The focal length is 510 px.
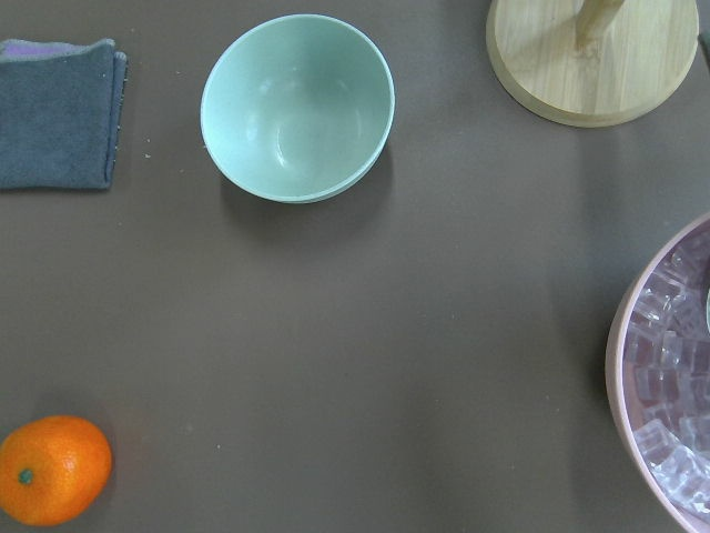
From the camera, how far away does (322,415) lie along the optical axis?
37.2 centimetres

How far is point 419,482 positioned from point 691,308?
205mm

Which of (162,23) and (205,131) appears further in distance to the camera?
(162,23)

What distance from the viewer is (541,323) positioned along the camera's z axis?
362mm

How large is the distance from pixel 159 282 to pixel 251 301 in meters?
0.077

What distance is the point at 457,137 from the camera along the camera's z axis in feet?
1.280

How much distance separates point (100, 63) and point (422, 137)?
274mm

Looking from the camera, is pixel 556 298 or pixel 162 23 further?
pixel 162 23

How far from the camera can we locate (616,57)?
1.225ft

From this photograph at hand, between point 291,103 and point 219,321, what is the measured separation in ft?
0.583

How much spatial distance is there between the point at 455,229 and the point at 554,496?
19.5 cm

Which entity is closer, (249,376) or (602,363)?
(602,363)

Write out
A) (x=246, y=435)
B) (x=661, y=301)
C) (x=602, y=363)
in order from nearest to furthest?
(x=661, y=301)
(x=602, y=363)
(x=246, y=435)

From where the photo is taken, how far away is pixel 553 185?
37.5 centimetres

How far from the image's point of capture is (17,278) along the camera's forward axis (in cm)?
42.0

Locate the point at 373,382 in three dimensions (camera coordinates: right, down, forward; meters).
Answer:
(0.012, 0.085, 0.371)

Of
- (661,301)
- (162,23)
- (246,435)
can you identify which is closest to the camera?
(661,301)

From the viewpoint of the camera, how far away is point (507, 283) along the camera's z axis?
0.369 metres

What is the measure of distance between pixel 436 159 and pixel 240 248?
166 mm

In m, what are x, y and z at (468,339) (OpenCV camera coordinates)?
(0.080, 0.053, 0.367)

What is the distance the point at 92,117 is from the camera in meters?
0.422

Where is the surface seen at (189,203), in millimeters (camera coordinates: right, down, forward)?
(-134, -49, 411)

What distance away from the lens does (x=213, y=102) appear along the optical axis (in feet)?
1.195
